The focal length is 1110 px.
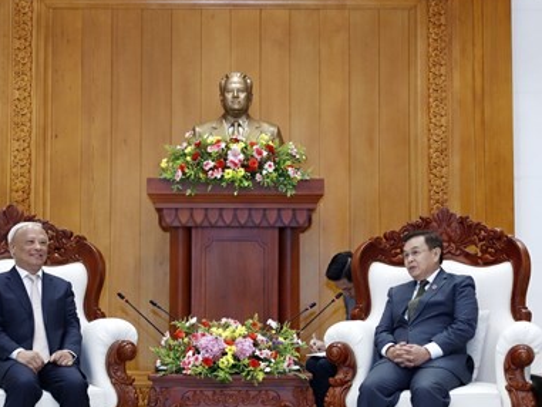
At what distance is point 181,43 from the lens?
24.9ft

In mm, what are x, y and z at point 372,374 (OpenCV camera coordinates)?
(459, 780, 5080)

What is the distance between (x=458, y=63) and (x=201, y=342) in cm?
338

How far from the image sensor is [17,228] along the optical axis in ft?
17.5

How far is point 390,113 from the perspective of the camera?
7594mm

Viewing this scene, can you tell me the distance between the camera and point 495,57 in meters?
7.51

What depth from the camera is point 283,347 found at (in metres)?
5.18

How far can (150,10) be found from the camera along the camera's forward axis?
757 cm

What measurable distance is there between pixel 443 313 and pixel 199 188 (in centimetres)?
180

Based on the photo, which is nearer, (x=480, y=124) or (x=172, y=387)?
(x=172, y=387)

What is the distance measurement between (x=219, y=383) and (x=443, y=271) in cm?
123

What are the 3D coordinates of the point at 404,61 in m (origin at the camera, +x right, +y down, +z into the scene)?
(0.91, -0.96, 7.63)

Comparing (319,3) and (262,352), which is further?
(319,3)

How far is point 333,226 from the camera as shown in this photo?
7516 mm

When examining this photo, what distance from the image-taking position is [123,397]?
5.08 metres

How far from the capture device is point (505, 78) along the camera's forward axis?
749 centimetres

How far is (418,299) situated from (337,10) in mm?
2905

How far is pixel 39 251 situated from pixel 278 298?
5.56ft

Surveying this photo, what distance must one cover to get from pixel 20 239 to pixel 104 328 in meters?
0.58

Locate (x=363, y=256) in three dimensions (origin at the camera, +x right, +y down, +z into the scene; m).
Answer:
(0.47, 0.27, 5.68)
